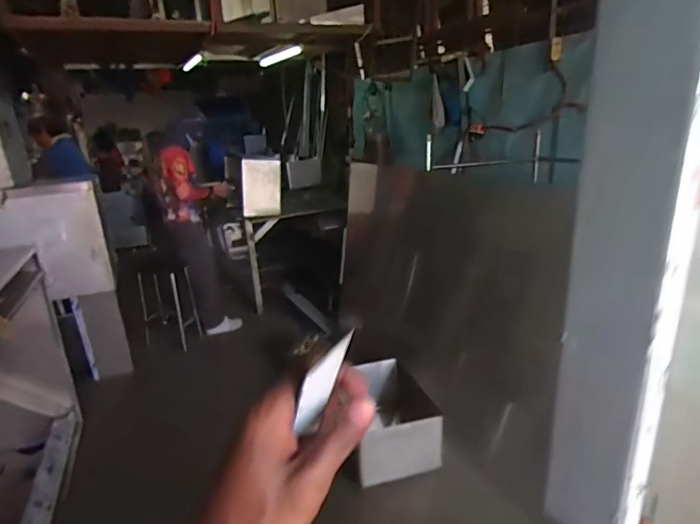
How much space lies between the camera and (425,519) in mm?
1606

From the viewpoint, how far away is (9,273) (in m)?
1.750

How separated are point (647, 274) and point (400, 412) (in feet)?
7.275

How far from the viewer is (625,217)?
180 millimetres

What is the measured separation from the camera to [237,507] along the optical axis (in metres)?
0.238

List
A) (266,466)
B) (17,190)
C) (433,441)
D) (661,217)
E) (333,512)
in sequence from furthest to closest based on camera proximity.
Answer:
(17,190) → (433,441) → (333,512) → (266,466) → (661,217)

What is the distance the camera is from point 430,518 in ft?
5.318

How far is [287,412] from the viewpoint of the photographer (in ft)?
0.857

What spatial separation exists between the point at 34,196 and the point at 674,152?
2.696 metres

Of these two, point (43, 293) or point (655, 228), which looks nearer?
point (655, 228)

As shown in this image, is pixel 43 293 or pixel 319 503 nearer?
pixel 319 503

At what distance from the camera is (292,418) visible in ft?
0.873

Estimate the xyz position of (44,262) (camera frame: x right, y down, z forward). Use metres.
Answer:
(-1.408, 0.004, 2.137)

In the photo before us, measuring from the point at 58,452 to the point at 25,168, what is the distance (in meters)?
1.327

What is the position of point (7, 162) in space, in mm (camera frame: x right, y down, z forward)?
(-1446, -421, 1955)

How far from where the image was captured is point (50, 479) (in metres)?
1.962

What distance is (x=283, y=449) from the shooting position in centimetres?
25.4

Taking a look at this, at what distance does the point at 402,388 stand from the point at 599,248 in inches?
85.01

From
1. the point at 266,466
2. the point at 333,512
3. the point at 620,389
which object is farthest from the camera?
the point at 333,512

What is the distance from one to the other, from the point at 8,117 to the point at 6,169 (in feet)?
0.867

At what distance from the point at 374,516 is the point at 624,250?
1.676 m

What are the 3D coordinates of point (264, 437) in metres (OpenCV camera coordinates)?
(-0.046, 0.095, 0.249)

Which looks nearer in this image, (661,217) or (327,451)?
(661,217)
